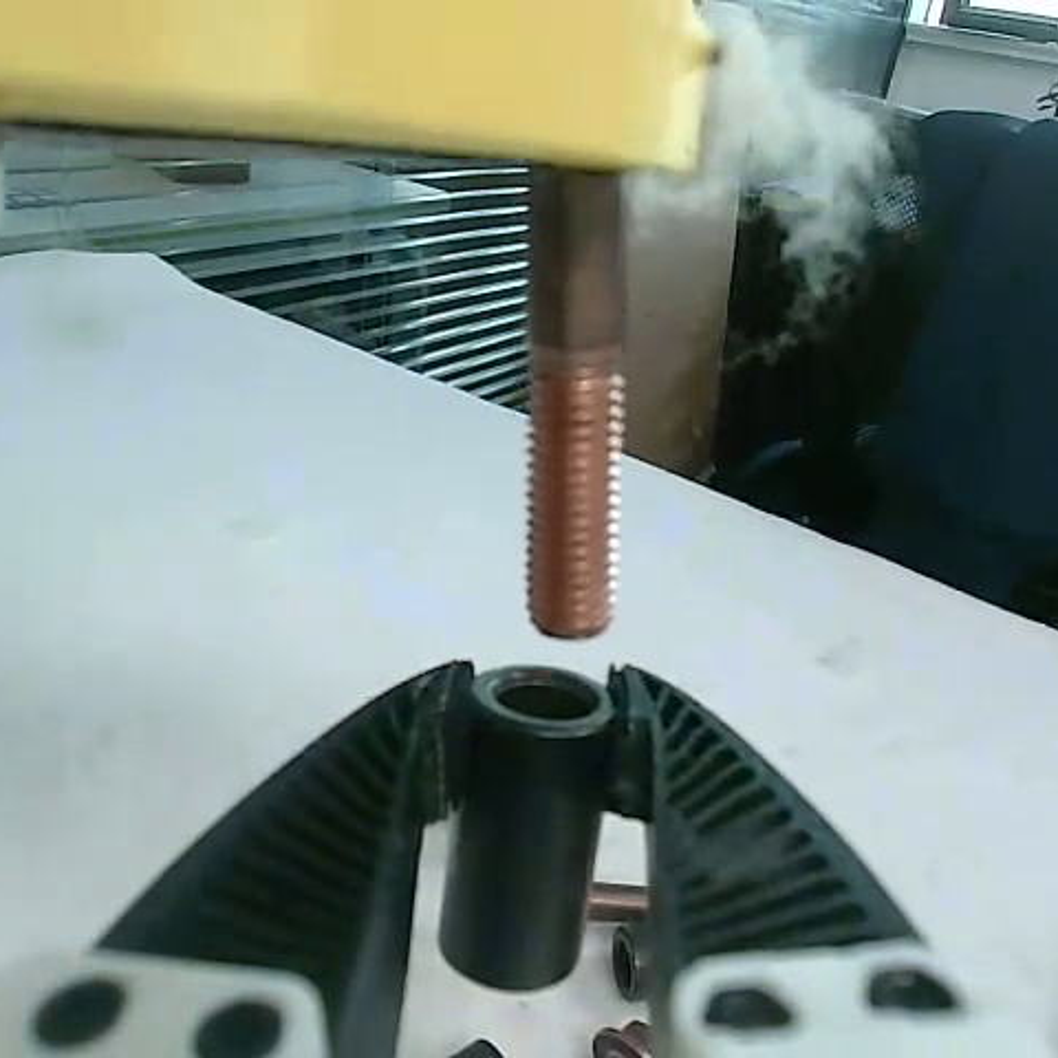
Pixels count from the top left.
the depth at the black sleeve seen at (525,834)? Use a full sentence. From the viewpoint of this photo, the black sleeve seen at (525,834) is 12 centimetres away.
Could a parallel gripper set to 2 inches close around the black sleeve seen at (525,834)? yes
